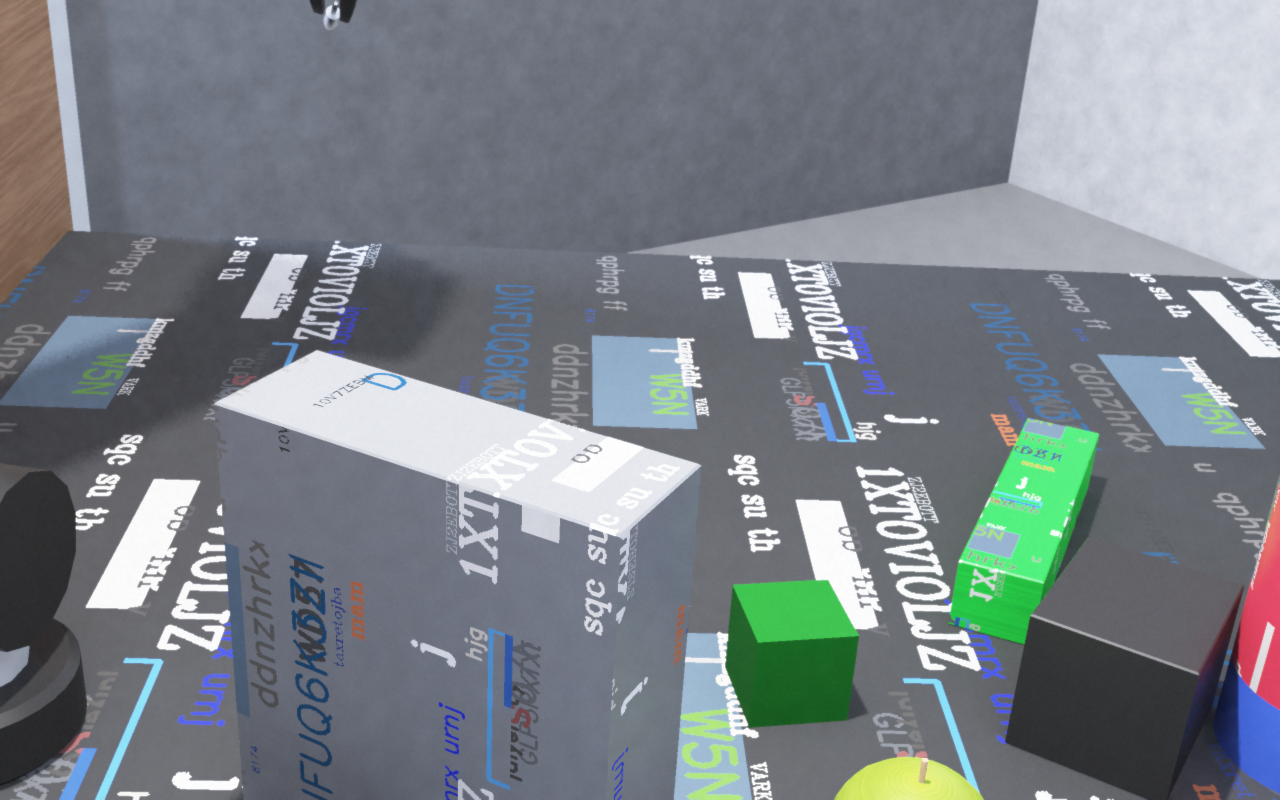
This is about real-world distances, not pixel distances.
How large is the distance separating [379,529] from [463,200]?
270.1 cm

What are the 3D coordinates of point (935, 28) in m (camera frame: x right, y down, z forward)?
(0.734, -0.922, 3.736)

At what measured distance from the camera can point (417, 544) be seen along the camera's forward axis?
1.639 ft

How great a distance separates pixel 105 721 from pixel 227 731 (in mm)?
55

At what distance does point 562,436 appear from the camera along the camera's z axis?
1.683ft

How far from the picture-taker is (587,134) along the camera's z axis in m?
3.265

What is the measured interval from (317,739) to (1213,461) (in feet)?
2.083

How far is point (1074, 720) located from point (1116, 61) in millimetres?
3384

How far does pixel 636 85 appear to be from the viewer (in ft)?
10.789

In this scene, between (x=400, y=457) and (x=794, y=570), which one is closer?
(x=400, y=457)

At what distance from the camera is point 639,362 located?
1050 mm

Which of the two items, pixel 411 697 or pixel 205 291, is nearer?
pixel 411 697

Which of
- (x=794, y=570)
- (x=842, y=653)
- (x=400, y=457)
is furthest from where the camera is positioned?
(x=794, y=570)

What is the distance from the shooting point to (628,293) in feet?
3.823

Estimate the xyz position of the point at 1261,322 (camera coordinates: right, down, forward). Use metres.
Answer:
(0.489, -0.061, 1.184)

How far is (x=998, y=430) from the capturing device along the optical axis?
38.73 inches

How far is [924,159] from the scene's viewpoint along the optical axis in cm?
389.7
